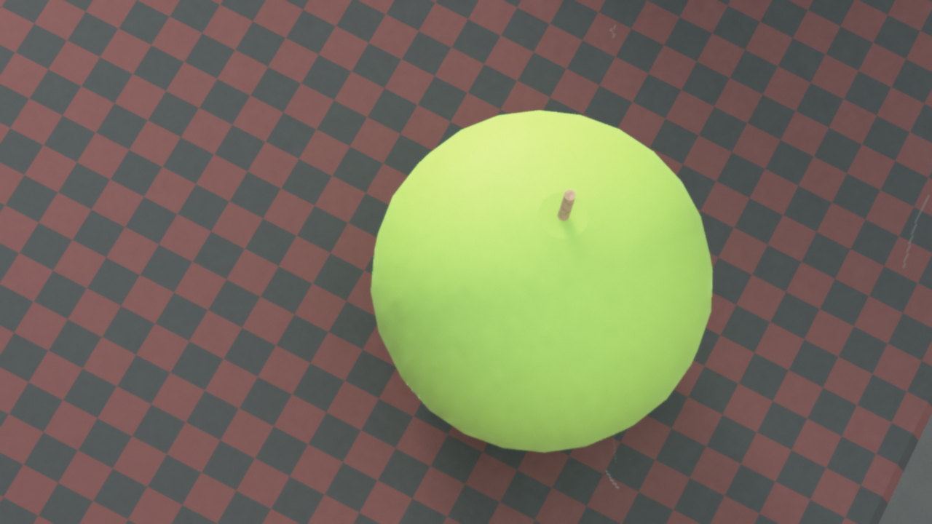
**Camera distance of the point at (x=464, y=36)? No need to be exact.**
approx. 31 in

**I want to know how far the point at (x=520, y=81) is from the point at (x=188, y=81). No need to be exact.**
approx. 3 in

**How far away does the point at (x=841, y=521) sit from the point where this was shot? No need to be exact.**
approx. 30 in

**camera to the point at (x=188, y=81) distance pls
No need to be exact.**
approx. 31 in

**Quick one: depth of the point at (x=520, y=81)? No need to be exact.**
approx. 31 in

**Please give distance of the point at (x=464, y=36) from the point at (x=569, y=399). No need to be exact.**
approx. 5 in

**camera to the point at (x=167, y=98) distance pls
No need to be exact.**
approx. 30 in

